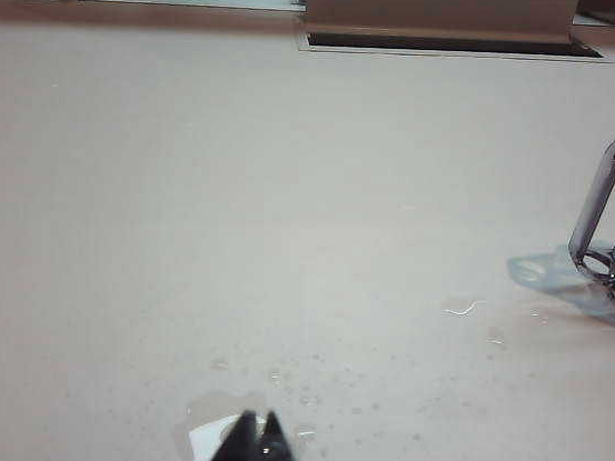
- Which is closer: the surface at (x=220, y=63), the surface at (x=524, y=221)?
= surface at (x=524, y=221)
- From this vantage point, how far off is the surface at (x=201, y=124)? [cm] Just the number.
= 44.1
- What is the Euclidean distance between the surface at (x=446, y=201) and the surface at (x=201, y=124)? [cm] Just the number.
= 21.9
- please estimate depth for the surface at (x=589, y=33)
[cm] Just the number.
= 71.8
